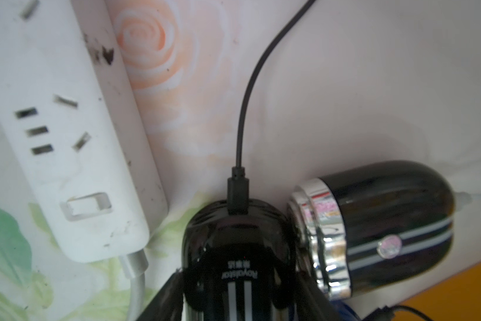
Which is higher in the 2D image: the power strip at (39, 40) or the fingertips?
the power strip at (39, 40)
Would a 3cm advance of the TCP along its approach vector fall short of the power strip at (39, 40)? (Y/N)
N
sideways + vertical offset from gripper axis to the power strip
7.0cm to the left / 9.4cm up
